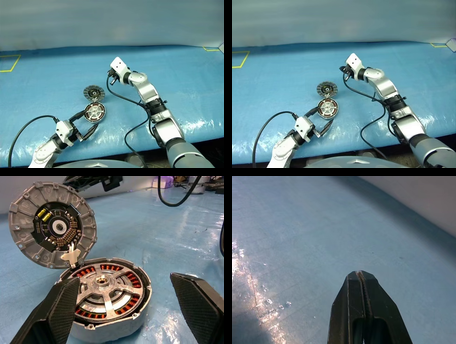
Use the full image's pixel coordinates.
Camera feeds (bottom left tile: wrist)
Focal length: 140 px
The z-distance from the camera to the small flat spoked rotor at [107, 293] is 12.7 cm.
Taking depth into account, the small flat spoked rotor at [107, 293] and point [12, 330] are 9.8 cm apart.
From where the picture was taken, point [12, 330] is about 13.0 cm away.
